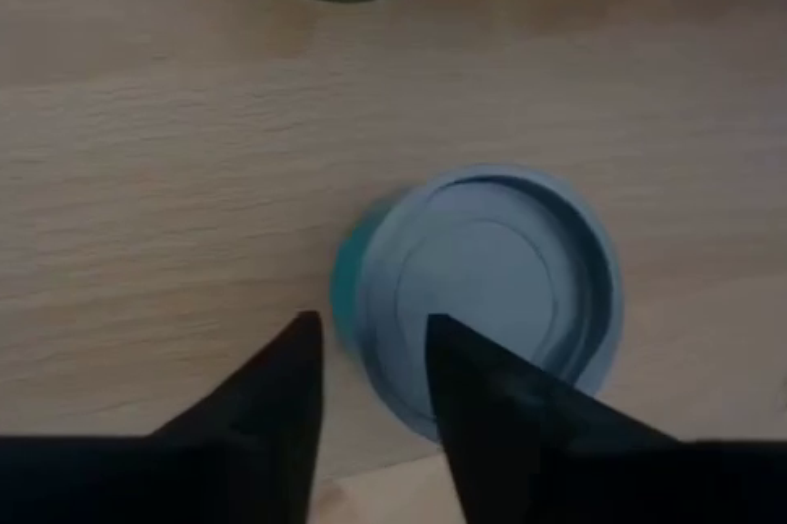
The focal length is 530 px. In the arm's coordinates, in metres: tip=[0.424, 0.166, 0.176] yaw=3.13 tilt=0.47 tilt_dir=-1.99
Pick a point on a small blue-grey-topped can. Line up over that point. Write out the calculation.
Small blue-grey-topped can: at (489, 297)
Going straight down, the gripper lands at: (384, 342)
Offset right in the image ≈ 0.022 m
Offset up in the image ≈ 0.008 m
Image right, in the arm's axes = (cos(yaw), sin(yaw)) = (cos(3.13), sin(3.13)) = (-1.000, 0.012)
Image up, in the arm's axes = (-sin(yaw), cos(yaw)) = (-0.012, -1.000)
Move = offset right × image right + offset up × image up = 0.022 × (-1.000, 0.012) + 0.008 × (-0.012, -1.000) = (-0.022, -0.008) m
New position = tip + move = (0.424, 0.166) + (-0.022, -0.008) = (0.402, 0.158) m
Length of the move = √((-0.022)² + (-0.008)²) = 0.023 m
Already lined up (within 0.02 m)? 0.023 ≥ 0.02, so no
